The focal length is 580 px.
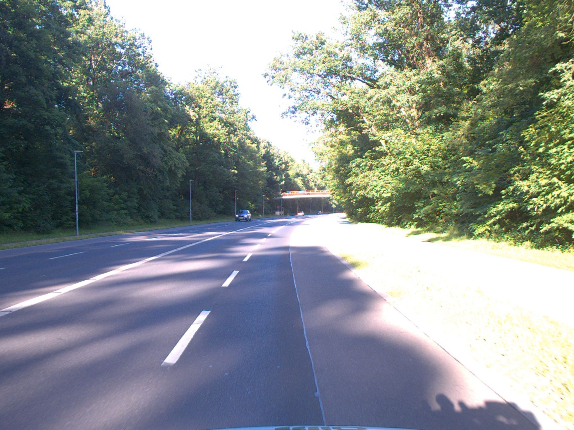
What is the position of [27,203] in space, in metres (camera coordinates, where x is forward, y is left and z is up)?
(35.32, 15.80, 0.67)

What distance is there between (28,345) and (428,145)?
31.2 metres

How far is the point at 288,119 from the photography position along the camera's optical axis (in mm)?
46528

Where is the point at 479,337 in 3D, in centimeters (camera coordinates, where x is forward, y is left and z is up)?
(715, -237, -144)

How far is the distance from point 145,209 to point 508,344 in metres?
58.0

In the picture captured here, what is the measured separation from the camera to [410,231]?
118ft

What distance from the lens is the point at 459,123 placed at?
3636 centimetres

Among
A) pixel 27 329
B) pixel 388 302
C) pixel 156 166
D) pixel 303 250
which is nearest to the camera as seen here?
pixel 27 329

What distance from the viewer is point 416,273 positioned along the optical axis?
13437 millimetres

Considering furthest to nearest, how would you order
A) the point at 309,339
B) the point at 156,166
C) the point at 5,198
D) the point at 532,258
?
the point at 156,166
the point at 5,198
the point at 532,258
the point at 309,339

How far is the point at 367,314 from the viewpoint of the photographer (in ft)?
29.4

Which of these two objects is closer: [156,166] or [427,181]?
[427,181]

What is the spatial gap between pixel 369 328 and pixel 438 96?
1253 inches

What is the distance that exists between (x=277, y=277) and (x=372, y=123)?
126 ft

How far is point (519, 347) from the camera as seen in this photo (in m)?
6.60

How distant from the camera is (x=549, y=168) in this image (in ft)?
59.3

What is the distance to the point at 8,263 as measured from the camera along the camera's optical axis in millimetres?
16542

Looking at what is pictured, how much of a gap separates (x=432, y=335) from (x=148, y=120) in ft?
161

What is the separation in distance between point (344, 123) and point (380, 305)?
131 ft

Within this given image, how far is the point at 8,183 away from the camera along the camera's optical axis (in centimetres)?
3231

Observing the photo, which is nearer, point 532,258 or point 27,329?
point 27,329

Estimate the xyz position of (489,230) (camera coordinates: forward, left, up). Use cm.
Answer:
(2630, -923, -70)

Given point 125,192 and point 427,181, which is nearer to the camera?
point 427,181
